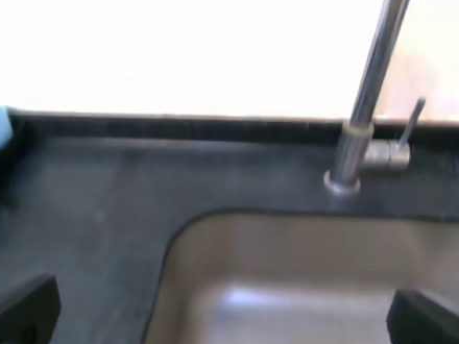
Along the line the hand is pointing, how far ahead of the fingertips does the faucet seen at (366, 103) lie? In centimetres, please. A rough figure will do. 32
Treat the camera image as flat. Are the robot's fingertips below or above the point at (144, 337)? above
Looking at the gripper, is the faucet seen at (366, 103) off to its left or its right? right
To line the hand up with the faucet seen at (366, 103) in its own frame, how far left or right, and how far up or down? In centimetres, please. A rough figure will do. right by 16, down by 4
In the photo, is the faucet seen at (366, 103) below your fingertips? no
